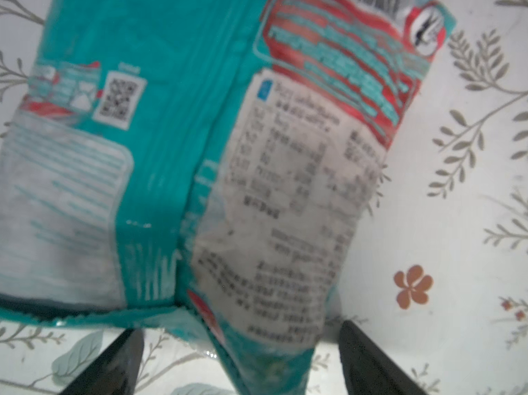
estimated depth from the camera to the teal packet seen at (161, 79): 6.3 cm
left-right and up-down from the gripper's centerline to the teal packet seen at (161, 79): 2.1 cm to the left / 8.8 cm up
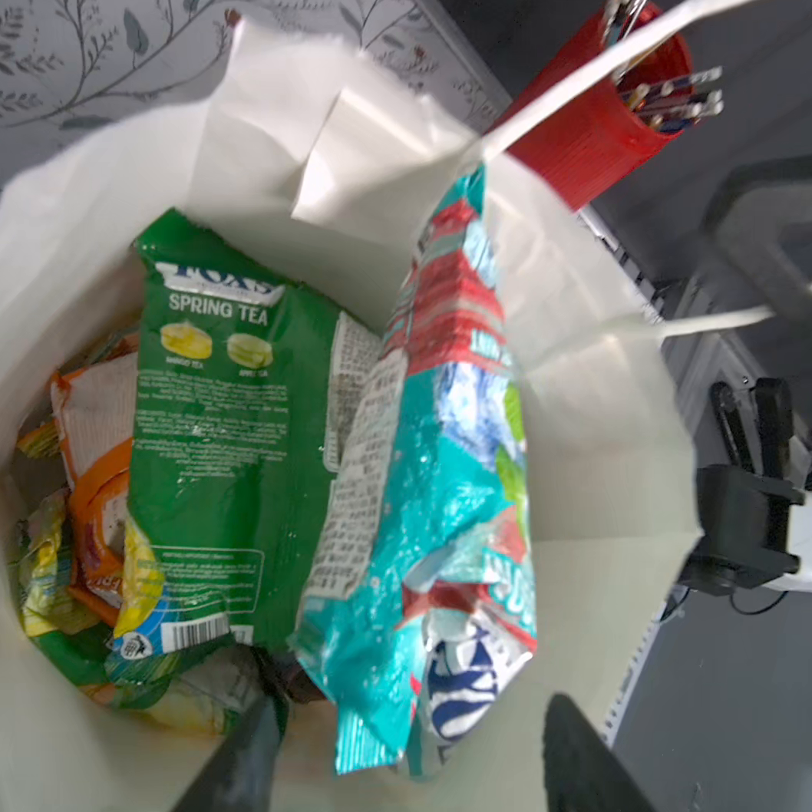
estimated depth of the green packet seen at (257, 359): 18.9 cm
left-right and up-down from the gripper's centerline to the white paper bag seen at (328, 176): 2.2 cm to the left / 8.2 cm up
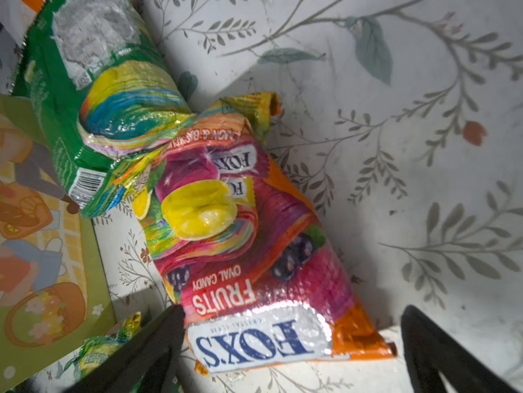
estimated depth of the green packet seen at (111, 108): 13.3 cm
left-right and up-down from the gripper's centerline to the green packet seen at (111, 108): 10.7 cm to the left / 7.0 cm up
